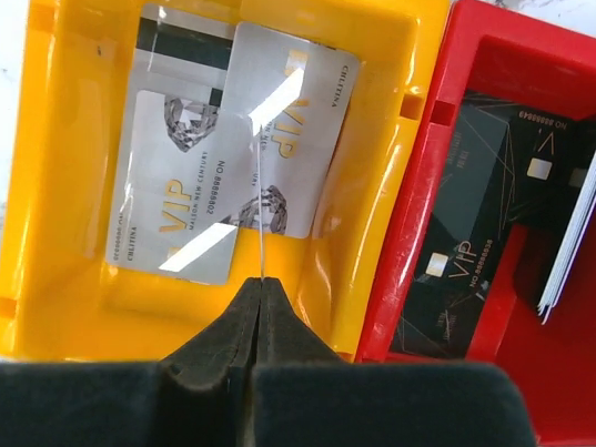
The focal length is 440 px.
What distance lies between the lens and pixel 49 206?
0.456 feet

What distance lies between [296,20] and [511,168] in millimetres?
123

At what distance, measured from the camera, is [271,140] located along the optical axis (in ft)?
0.634

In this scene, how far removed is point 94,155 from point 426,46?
129 mm

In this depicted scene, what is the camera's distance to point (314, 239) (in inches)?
8.10

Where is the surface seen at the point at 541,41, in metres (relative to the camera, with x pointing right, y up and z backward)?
(0.076, 0.057, -0.139)

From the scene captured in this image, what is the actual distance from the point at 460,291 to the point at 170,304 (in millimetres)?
148

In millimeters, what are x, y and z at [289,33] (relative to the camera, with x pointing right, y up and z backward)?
(-4, 78, -180)

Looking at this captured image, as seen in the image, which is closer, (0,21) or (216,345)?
(216,345)

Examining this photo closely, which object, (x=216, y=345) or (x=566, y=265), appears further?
(x=566, y=265)

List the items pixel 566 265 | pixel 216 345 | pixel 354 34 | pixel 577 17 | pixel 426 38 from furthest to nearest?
pixel 577 17, pixel 566 265, pixel 354 34, pixel 426 38, pixel 216 345

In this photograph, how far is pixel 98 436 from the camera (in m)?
0.030

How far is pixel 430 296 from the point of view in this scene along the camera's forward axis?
0.228 meters

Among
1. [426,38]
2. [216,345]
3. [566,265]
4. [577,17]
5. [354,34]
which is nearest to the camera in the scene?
[216,345]

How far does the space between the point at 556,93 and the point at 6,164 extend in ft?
0.795

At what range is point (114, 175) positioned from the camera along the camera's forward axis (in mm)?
193

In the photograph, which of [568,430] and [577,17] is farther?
[577,17]

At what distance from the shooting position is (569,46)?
14.0 centimetres

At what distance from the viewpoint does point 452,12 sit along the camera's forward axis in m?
0.135

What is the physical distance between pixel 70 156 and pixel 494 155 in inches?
7.14

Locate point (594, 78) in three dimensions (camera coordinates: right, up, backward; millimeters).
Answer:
(100, 49, -150)

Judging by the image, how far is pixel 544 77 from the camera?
0.526 feet

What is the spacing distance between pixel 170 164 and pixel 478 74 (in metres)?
0.135
